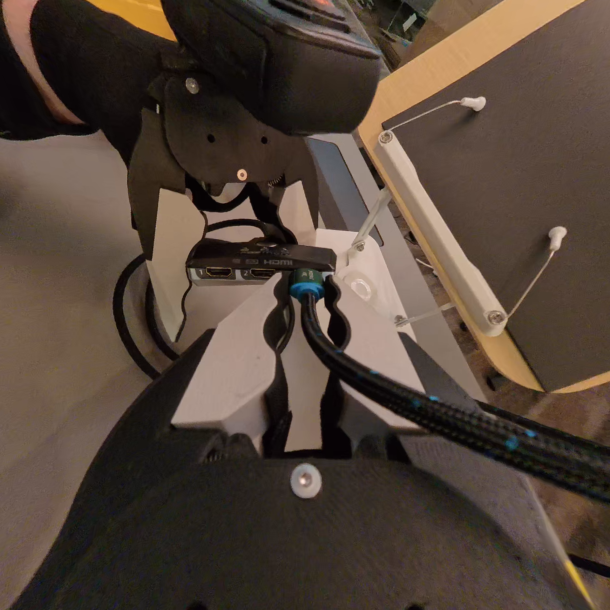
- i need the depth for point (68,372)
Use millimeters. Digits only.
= 216
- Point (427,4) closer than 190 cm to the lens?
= No.
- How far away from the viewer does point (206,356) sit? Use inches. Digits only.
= 3.2
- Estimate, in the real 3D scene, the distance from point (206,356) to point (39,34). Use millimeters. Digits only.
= 210
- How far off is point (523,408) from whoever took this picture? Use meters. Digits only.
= 1.584
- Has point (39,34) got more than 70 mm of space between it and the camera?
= Yes.
